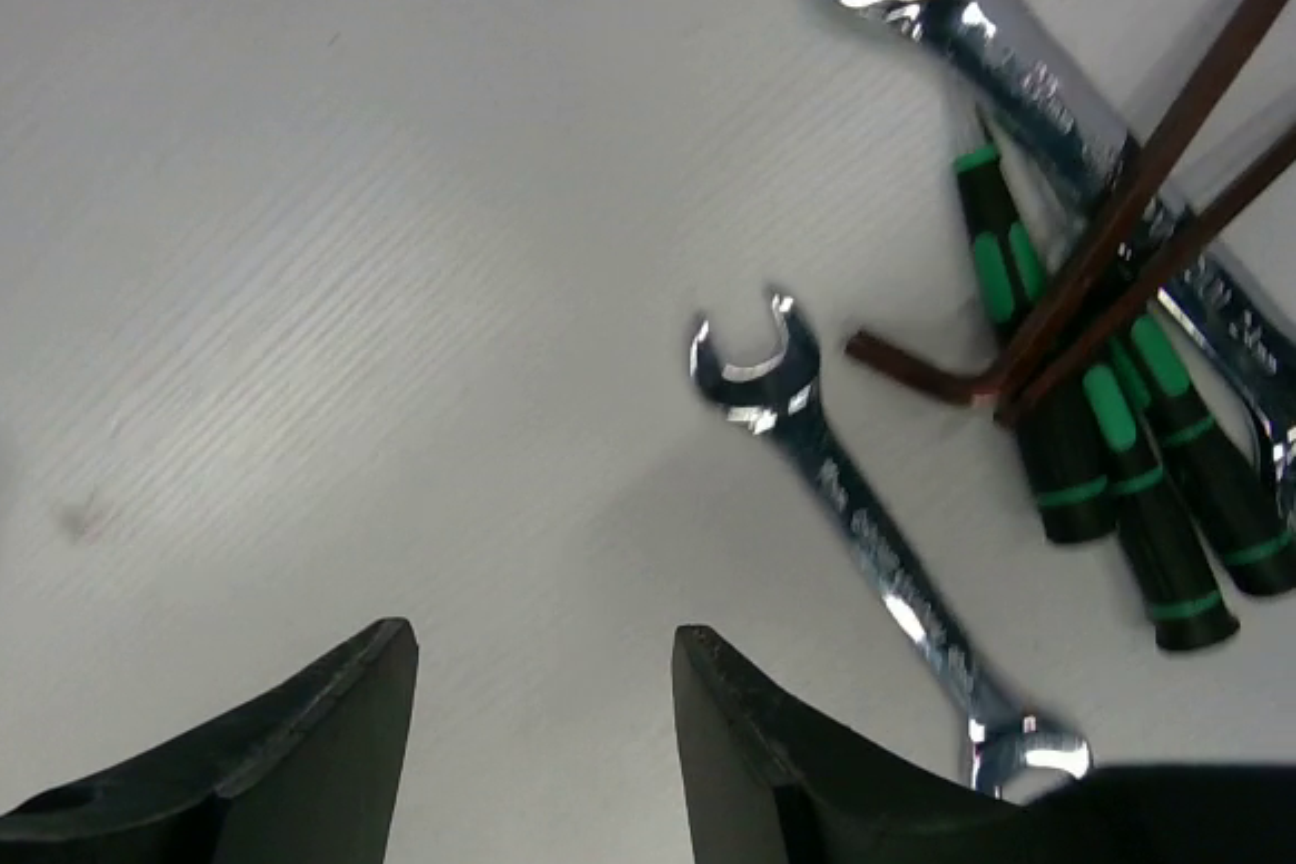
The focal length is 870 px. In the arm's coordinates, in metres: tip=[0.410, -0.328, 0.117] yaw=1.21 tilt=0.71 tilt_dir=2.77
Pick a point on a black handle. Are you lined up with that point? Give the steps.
Black handle: at (1159, 540)
Where the gripper would land if it went straight down: (551, 552)
Offset right in the image ~ 0.149 m
Offset up in the image ~ 0.007 m
Image right, in the arm's axes = (cos(yaw), sin(yaw)) = (cos(1.21), sin(1.21)) = (0.353, 0.936)
Image up, in the arm's axes = (-sin(yaw), cos(yaw)) = (-0.936, 0.353)
Move = offset right * image right + offset up * image up = 0.149 * (0.353, 0.936) + 0.007 * (-0.936, 0.353) = (0.046, 0.142) m
Goal = tip + move = (0.410, -0.328) + (0.046, 0.142) = (0.456, -0.186) m
Distance to move = sqrt(0.046**2 + 0.142**2) = 0.149 m
Lined up (within 0.02 m)? 0.149 >= 0.02, so no
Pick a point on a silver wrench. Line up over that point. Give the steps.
Silver wrench: at (773, 395)
Where the gripper would land if it went straight down: (551, 552)
Offset right in the image ~ 0.055 m
Offset up in the image ~ 0.041 m
Image right, in the arm's axes = (cos(yaw), sin(yaw)) = (cos(1.21), sin(1.21)) = (0.353, 0.936)
Image up, in the arm's axes = (-sin(yaw), cos(yaw)) = (-0.936, 0.353)
Move = offset right * image right + offset up * image up = 0.055 * (0.353, 0.936) + 0.041 * (-0.936, 0.353) = (-0.019, 0.066) m
Goal = tip + move = (0.410, -0.328) + (-0.019, 0.066) = (0.391, -0.262) m
Distance to move = sqrt((-0.019)**2 + 0.066**2) = 0.069 m
Lined up before the move (within 0.02 m)? 0.069 >= 0.02, so no
